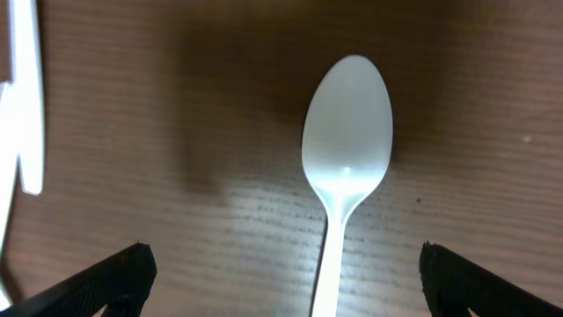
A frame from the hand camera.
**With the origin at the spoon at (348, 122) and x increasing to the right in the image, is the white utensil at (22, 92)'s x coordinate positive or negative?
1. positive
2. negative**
2

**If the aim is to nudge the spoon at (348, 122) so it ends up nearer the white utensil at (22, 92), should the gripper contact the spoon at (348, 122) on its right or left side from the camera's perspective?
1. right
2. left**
1

